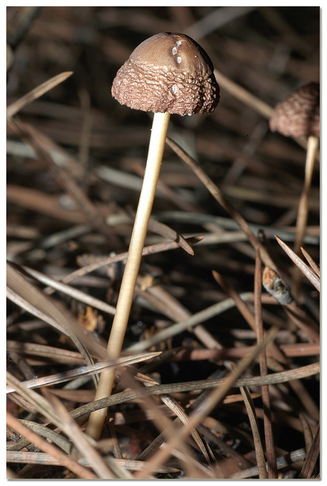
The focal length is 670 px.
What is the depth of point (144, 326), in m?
0.138
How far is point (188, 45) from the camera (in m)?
0.103
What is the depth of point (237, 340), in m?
0.139
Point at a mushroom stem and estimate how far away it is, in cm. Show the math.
Position in the image: (132, 264)
Edge pixels: (93, 437), (166, 112)
Span in pixels = √((166 − 93)² + (437 − 112)²) = 333 px
Physical span ≈ 5.4 cm
Distance from the camera = focal length × physical span ÷ span in pixels = 670 × 5.4 ÷ 333 = 10.9 cm
